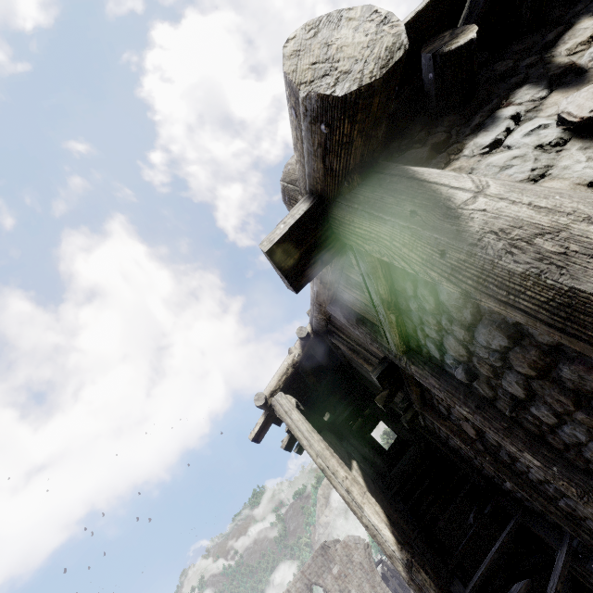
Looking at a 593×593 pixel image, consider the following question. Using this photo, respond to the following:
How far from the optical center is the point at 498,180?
1.38m

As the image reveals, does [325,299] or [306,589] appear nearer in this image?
[325,299]

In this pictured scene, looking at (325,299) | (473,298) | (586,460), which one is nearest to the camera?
(473,298)

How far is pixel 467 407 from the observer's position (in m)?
3.04

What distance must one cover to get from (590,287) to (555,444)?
2.17 m

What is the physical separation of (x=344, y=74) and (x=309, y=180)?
63 cm

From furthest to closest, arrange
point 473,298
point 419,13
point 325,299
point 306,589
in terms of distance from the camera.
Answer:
point 306,589 > point 325,299 > point 419,13 > point 473,298

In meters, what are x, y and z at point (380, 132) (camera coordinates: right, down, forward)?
(0.43, -0.85, 1.54)

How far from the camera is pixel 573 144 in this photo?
4.77 feet

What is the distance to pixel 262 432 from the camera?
752 cm

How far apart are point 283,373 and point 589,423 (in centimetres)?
586

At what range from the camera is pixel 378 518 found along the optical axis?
4902mm

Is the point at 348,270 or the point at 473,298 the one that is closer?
the point at 473,298

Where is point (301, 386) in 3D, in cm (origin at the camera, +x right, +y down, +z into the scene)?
(15, 258, 847)

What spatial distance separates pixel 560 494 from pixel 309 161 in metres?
4.45

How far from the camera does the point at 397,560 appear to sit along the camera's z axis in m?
4.52

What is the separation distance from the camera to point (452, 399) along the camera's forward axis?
3.17 meters

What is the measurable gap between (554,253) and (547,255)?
0.02 meters

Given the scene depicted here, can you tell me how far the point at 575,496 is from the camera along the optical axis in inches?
97.5

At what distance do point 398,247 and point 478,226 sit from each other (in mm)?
411

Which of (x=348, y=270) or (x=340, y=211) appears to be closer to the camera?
(x=340, y=211)

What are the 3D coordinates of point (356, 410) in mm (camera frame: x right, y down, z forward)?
(2167, 4115, 10750)

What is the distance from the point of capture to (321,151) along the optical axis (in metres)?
1.52
